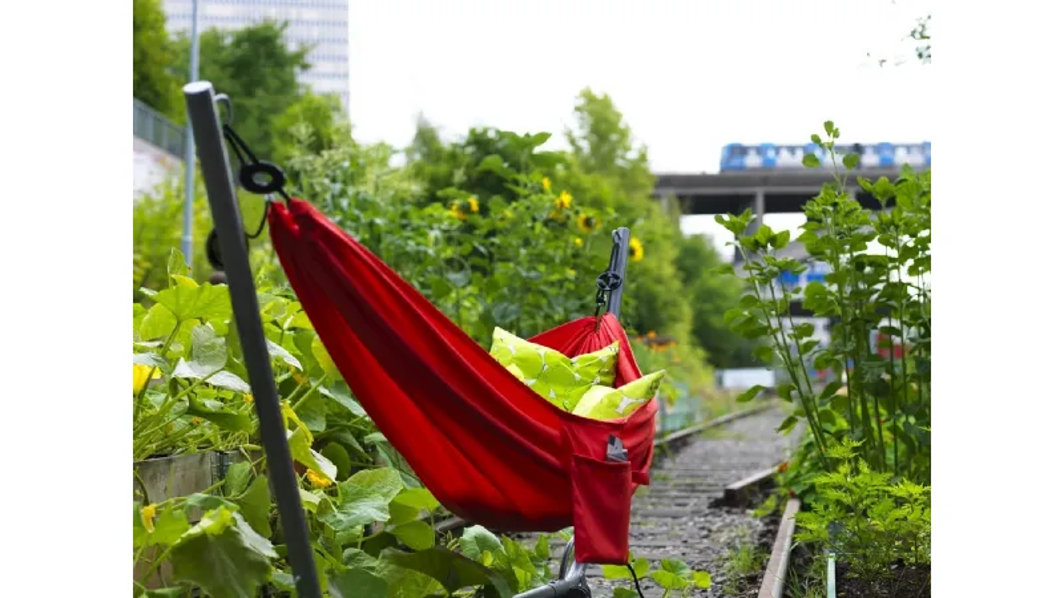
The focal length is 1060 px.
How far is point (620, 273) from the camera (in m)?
2.754
